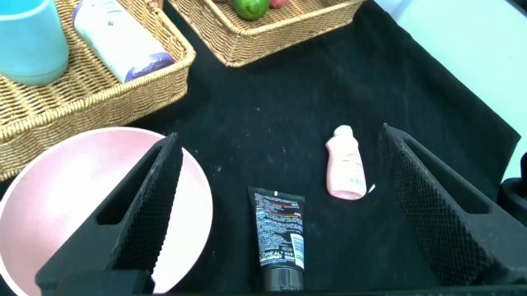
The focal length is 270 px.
Estimate the distance from the camera to the pale pink bottle at (x=347, y=180). No need to be exact. Tell me briefly.
Answer: Approximately 35 cm.
Quick check: width of the pale pink bottle at (x=347, y=180)? No need to be exact. Tell me briefly.
Answer: 5 cm, roughly.
Distance of the black squeeze tube at (x=277, y=206) relative to the pink bowl at (x=67, y=181)? No need to be exact. Tell me briefly.
Answer: About 21 cm.
The black squeeze tube at (x=277, y=206) — depth? No need to be exact. Tell me briefly.
Answer: 32 cm or so.
What distance is the pink bowl at (x=67, y=181) from the camera at? No need to be exact. Tell me briefly.
Answer: 23 cm from the camera.
